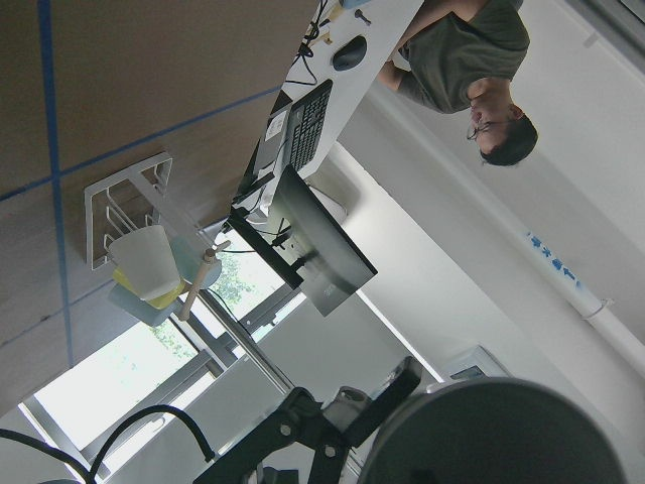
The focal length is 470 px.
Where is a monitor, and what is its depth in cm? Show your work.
Location: (307, 247)
Edge pixels: (270, 206), (346, 297)
Apparent size = sqrt((346 - 270)^2 + (297 - 206)^2) = 119 px
Actual size: about 31.4 cm
Depth = focal length * actual size / apparent size = 470 * 31.4 / 119 = 124.0 cm
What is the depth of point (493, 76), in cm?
169.2
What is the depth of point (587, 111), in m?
2.285
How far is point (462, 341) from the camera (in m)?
2.612
